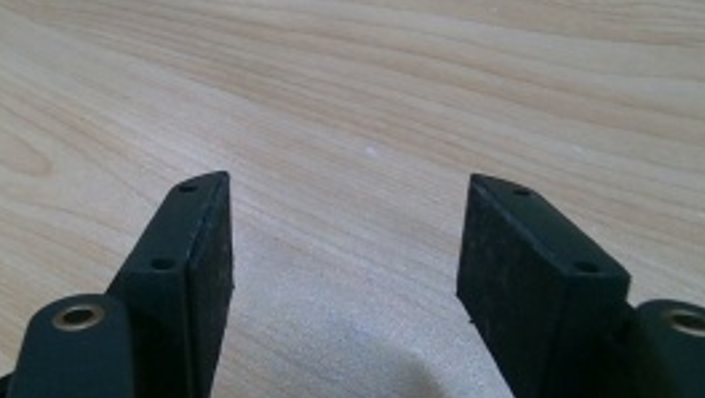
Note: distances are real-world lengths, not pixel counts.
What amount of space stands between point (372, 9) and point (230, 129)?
0.069m

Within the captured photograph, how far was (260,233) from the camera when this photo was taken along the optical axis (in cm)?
14.0

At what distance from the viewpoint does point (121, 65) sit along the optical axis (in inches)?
6.87

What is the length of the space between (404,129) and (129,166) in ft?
0.248

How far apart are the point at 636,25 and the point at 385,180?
107 millimetres

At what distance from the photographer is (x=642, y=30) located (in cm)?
19.4

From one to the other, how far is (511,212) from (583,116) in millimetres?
94

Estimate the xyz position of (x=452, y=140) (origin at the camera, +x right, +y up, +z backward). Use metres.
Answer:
(0.027, 0.016, -0.162)

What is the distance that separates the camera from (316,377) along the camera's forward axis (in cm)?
12.0

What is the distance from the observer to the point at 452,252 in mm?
140

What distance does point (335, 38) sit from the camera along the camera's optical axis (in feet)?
0.610

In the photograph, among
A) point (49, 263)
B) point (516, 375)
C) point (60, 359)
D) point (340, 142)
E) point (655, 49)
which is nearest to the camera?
point (60, 359)

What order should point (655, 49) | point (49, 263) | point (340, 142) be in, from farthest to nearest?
point (655, 49) → point (340, 142) → point (49, 263)

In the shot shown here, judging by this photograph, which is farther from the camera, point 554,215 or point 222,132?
point 222,132

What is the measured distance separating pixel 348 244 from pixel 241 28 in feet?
0.292

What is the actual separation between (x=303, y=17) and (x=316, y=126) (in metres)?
0.050

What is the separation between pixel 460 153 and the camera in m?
0.159

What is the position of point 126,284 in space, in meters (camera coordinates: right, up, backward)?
(-0.028, -0.011, -0.069)

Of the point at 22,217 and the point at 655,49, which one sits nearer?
the point at 22,217

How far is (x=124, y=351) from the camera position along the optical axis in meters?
0.060

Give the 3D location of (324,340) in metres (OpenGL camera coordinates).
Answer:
(-0.006, -0.030, -0.125)

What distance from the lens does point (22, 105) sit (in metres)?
0.162

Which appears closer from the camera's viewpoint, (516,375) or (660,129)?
(516,375)
